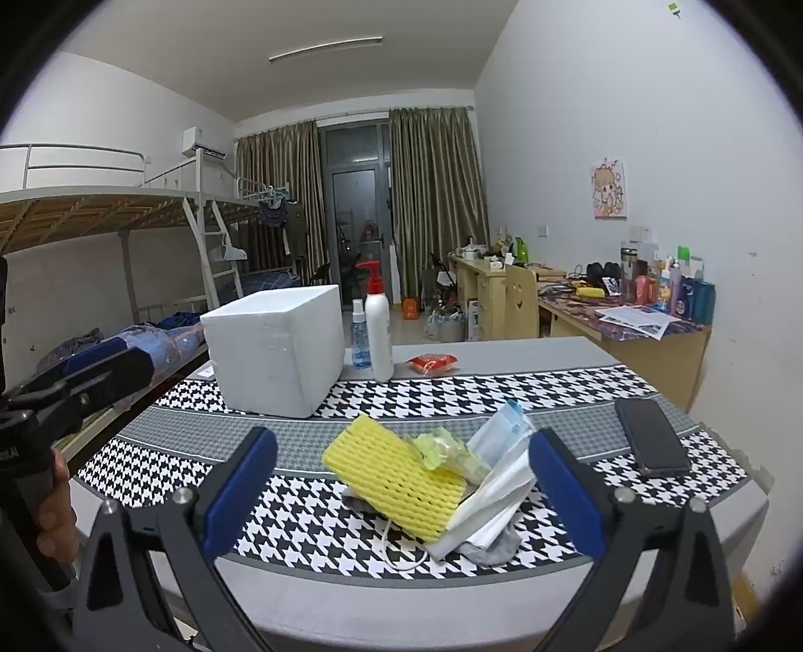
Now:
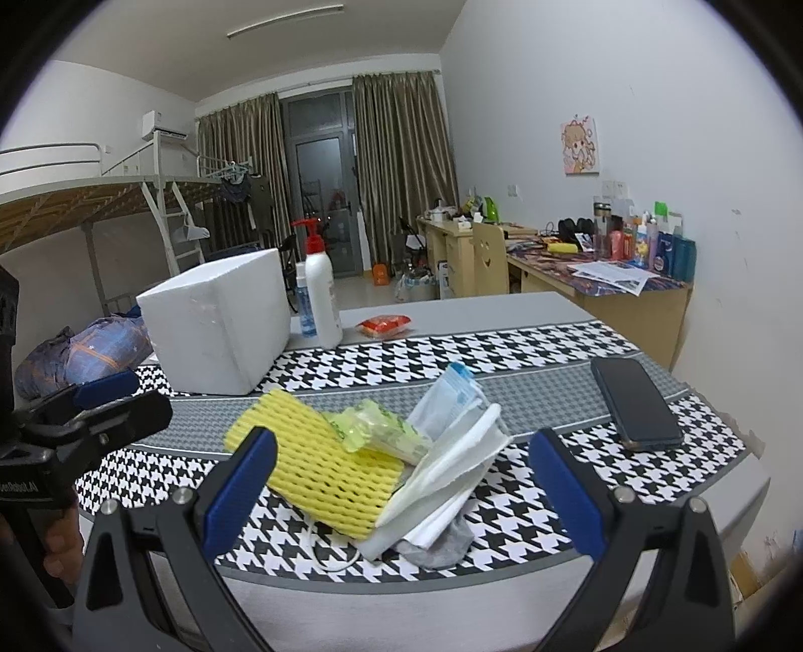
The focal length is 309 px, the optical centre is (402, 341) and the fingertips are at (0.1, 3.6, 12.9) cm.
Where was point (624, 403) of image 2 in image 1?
[641, 437]
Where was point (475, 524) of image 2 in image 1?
[520, 531]
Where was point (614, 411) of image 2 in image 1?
[633, 444]
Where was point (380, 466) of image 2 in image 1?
[449, 482]
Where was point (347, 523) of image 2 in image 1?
[422, 528]
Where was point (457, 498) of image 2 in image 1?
[509, 509]
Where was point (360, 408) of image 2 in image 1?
[437, 434]
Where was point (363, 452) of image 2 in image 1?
[437, 470]
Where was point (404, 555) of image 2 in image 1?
[466, 555]
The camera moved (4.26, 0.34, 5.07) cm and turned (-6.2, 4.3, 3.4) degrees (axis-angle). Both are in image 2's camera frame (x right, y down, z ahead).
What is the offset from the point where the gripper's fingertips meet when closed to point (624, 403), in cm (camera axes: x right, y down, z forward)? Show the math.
Same point in image 1: (641, 437)
Lens distortion: too large to triangulate
Depth by eye ≈ 25.6 cm
Right of the camera ≈ 23.2 cm
Down from the camera ≈ 6.5 cm
Offset = (right, down, depth) - fingertips = (23.2, 6.5, 25.6) - (0.1, 3.6, 12.9) = (23.1, 2.9, 12.7) cm
Between the fingers? no
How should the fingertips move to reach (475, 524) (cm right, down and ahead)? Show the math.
Same point in image 1: (520, 531)
Lens distortion: too large to triangulate
Depth by eye ≈ 18.8 cm
Right of the camera ≈ 5.2 cm
Down from the camera ≈ 13.1 cm
Offset = (right, down, depth) - fingertips = (5.2, 13.1, 18.8) - (0.1, 3.6, 12.9) = (5.1, 9.5, 5.9) cm
Between the fingers? no
